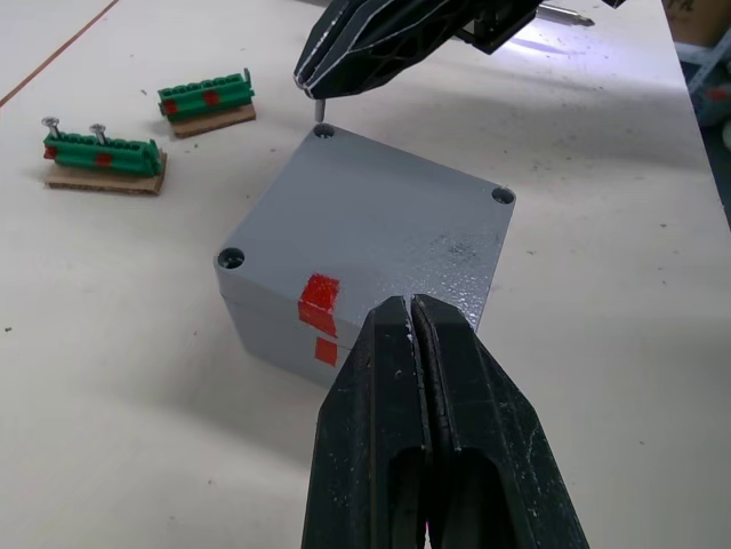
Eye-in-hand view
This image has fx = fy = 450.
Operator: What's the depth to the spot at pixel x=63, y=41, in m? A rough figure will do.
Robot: 0.28 m
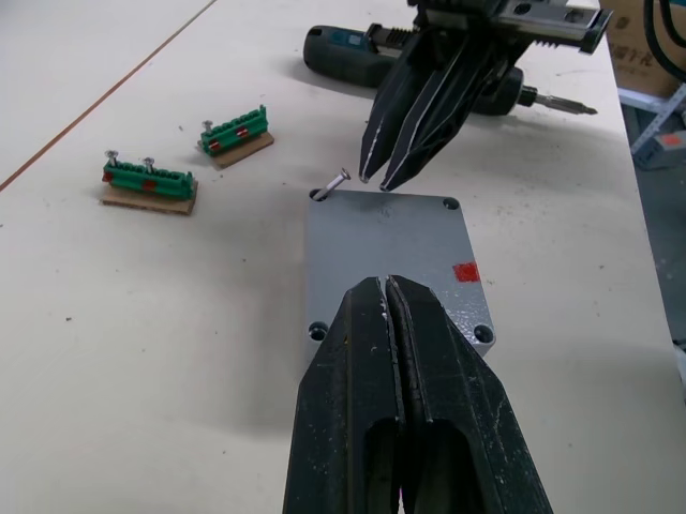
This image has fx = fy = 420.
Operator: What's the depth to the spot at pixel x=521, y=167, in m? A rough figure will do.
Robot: 0.31 m
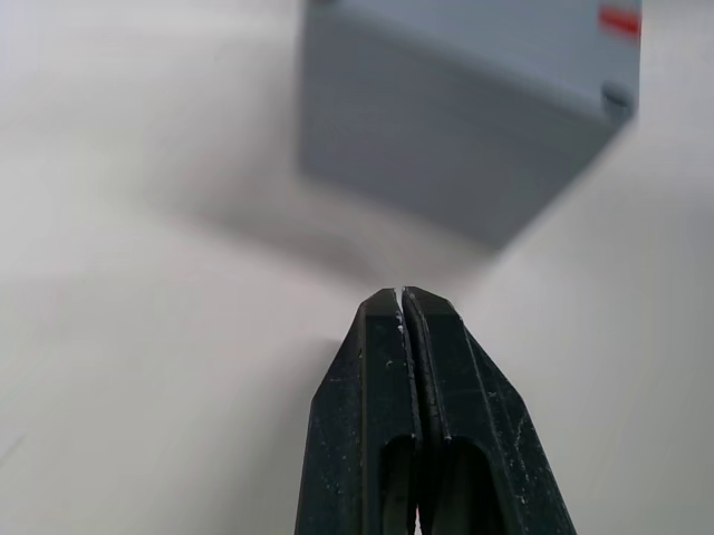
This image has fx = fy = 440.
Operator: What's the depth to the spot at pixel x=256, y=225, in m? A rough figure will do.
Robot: 0.13 m
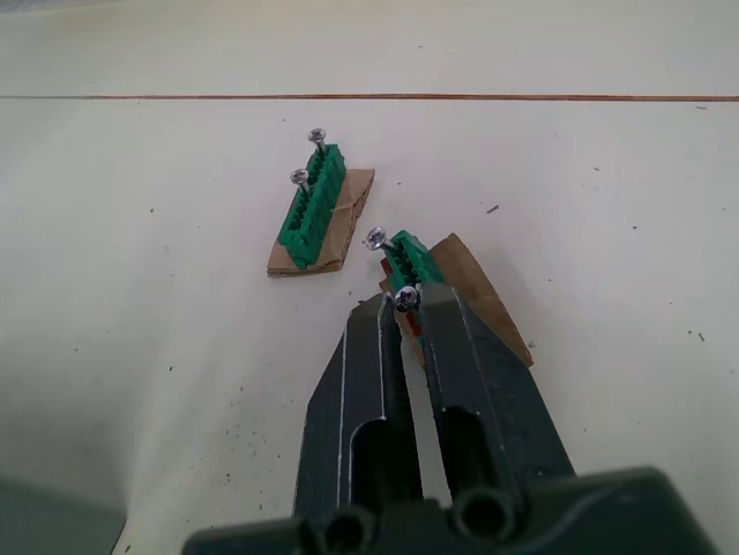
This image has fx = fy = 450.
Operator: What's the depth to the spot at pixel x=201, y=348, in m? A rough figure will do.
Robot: 0.15 m
